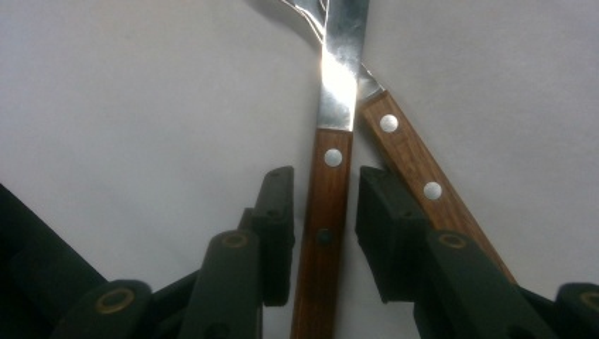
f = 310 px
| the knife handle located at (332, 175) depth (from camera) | 10 cm |
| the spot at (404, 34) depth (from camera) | 11 cm |
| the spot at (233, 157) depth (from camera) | 12 cm |
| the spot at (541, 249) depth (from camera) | 11 cm |
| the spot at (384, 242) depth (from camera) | 7 cm |
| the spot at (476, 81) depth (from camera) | 11 cm |
